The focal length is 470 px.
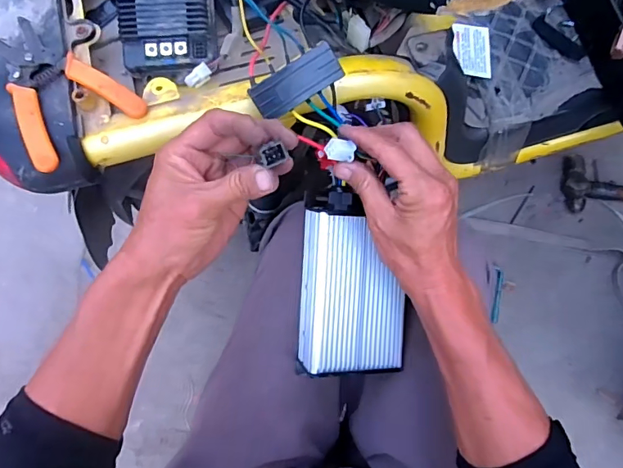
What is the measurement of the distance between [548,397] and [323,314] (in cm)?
63.9

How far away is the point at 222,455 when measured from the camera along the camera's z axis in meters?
0.471

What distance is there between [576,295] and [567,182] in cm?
22.4

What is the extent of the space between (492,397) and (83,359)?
11.74 inches

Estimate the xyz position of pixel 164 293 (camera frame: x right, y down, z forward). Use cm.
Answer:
(-11.2, 4.4, 36.1)

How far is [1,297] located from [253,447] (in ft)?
2.470

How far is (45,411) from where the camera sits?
33.9cm

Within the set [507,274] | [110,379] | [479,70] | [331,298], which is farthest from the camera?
[507,274]

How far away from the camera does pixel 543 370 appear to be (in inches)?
34.35

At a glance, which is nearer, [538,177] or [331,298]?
[331,298]

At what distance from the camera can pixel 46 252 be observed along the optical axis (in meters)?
0.976

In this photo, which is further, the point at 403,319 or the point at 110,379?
the point at 403,319

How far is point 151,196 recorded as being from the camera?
1.128 feet

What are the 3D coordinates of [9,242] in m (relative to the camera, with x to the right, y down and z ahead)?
(-0.627, 0.014, 0.971)

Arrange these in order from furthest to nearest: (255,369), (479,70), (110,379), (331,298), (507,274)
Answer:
1. (507,274)
2. (479,70)
3. (255,369)
4. (331,298)
5. (110,379)

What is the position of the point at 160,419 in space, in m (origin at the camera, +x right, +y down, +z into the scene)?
(-0.284, 0.344, 0.905)

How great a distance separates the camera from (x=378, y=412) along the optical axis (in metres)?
0.488

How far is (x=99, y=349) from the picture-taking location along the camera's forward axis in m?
0.349

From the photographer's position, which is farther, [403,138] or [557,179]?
[557,179]

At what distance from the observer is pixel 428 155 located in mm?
365

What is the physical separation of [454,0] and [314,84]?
0.442 feet

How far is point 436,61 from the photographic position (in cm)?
46.1

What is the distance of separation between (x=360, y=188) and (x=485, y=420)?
0.644 feet
